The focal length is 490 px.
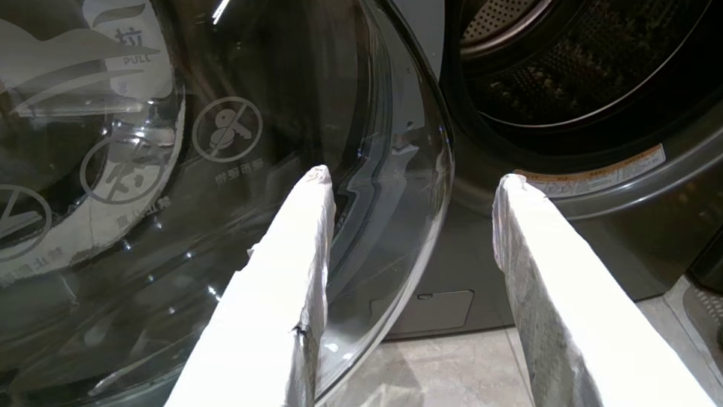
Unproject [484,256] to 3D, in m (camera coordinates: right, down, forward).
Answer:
(0.179, 0.077, 0.715)

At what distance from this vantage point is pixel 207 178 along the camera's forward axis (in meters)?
0.55

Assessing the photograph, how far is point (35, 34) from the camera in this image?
409mm

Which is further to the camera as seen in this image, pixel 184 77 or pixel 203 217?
pixel 203 217

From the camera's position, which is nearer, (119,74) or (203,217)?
(119,74)

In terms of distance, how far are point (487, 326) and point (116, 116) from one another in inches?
26.34

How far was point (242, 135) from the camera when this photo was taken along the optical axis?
0.52 meters

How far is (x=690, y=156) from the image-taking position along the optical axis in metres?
0.68

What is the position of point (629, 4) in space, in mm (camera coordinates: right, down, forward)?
(458, -341, 842)

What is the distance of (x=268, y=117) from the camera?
0.52 m

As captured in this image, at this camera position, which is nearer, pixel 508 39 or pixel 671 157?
pixel 671 157

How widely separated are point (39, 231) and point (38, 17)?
0.25 m

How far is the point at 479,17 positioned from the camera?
104.9 cm

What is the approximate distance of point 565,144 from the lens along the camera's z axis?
0.69m

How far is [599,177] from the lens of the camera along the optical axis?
0.68 meters

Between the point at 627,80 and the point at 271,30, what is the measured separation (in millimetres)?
570

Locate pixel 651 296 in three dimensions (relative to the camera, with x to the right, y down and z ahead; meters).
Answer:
(0.548, 0.177, 0.913)

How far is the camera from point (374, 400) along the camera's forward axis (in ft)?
2.59

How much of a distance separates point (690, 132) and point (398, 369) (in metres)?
0.57

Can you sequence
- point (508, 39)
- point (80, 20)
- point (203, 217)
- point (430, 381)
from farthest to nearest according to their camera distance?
point (508, 39) → point (430, 381) → point (203, 217) → point (80, 20)

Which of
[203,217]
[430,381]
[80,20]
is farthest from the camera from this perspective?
[430,381]

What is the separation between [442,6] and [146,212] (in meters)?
0.39

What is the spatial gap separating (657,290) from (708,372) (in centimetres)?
15.8
